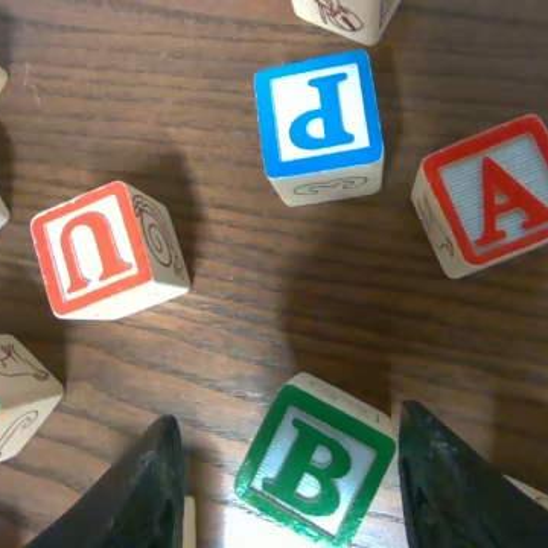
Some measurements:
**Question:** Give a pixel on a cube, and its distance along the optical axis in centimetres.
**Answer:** (500,194), 11.4 cm

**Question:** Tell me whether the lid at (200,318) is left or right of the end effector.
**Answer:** Not visible.

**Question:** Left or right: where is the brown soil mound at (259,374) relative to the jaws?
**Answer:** Not visible.

